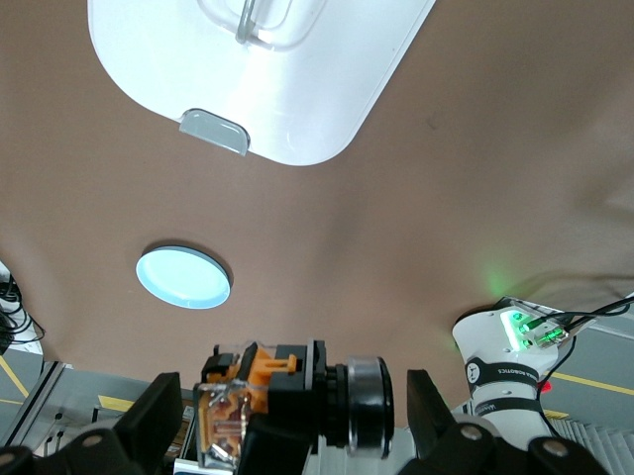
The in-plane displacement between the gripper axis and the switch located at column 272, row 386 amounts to 1cm to the left and 3cm down.
